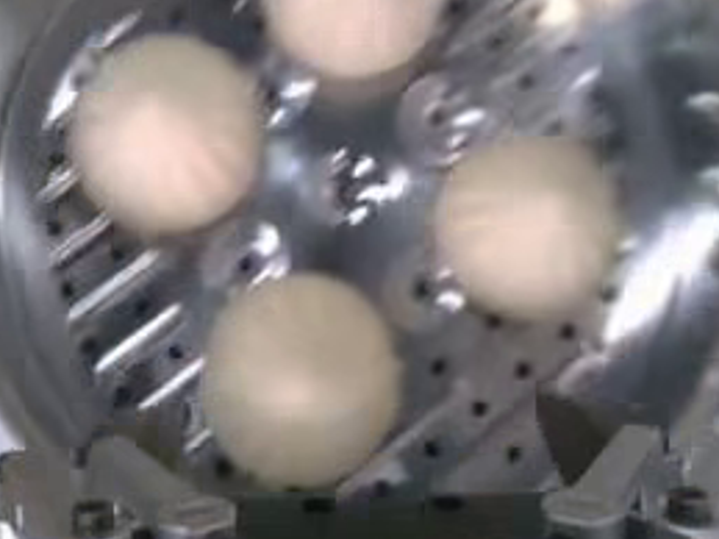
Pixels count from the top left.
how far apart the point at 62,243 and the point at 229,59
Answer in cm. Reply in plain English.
The distance of the point at 62,243 from the point at 229,59 is about 9.9 cm.
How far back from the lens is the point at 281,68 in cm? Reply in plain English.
From the look of it, the point at 281,68 is 38.5 cm from the camera.
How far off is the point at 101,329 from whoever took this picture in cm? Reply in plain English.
The point at 101,329 has a depth from the camera of 36.1 cm.
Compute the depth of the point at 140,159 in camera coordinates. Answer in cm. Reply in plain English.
The distance between the lens and the point at 140,159 is 33.2 cm.
